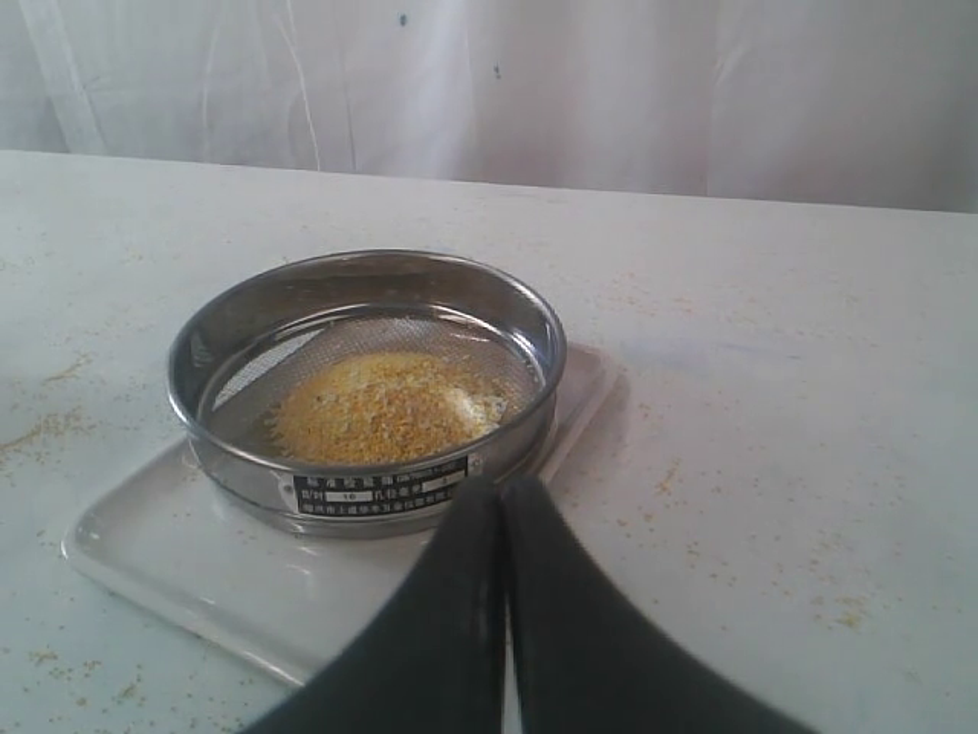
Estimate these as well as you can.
**Question:** Which direction, left or right, do you sweep the sieve at (229, 459) to get it farther from the gripper, as the camera sees it?
Options: right | left
**Answer:** left

**Question:** Working right-to-left across the frame, which of the grains at (376, 407) and the sieve at (229, 459) gets handled last, the sieve at (229, 459) or the grains at (376, 407)?
Options: the sieve | the grains
**Answer:** the sieve

**Question:** Is nudging the grains at (376, 407) to the right in the camera frame the way to close the gap between it and the gripper?
Options: no | yes
**Answer:** yes

**Question:** Is the white tray at (152, 551) closest to the left or right edge of the photo?
Options: left | right
**Answer:** left

